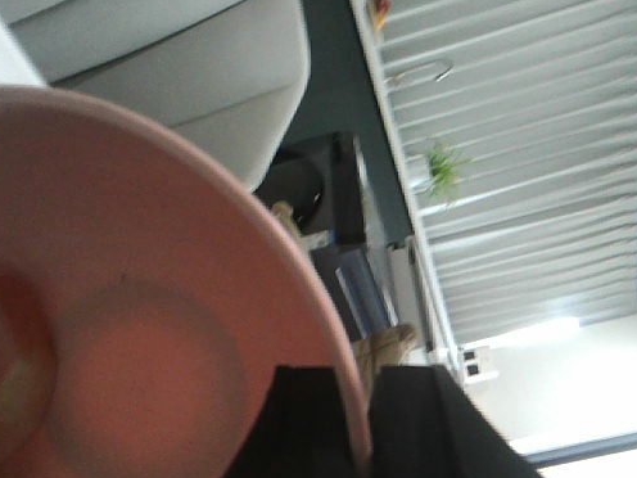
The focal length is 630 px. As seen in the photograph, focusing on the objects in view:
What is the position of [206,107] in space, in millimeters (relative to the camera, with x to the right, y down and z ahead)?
(-189, -222, 1080)

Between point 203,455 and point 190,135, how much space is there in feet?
3.14

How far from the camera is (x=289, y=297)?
5.63 inches

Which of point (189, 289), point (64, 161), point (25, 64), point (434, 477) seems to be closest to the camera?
point (434, 477)

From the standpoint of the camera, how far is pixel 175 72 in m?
1.05

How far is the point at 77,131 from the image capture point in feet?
0.44

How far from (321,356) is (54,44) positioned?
0.96m

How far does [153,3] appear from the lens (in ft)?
3.21

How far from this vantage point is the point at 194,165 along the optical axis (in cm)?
11.6

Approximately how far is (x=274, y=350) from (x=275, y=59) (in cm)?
99.7

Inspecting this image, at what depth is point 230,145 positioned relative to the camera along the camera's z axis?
1.09m

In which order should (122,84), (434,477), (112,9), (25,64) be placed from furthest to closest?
(122,84)
(112,9)
(25,64)
(434,477)

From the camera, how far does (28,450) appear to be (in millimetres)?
174

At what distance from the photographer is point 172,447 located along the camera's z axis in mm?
170

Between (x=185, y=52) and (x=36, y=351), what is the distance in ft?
3.09

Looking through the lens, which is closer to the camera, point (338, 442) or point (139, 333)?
point (338, 442)

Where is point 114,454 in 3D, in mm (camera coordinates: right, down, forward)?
(-54, 58, 173)

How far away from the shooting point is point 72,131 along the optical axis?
135mm

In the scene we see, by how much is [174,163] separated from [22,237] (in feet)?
0.17

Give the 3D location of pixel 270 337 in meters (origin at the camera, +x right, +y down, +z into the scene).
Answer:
(-0.012, 0.024, 0.154)

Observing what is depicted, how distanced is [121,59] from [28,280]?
37.12 inches

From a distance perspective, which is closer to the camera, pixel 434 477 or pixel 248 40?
pixel 434 477

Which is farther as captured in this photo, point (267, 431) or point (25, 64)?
point (25, 64)
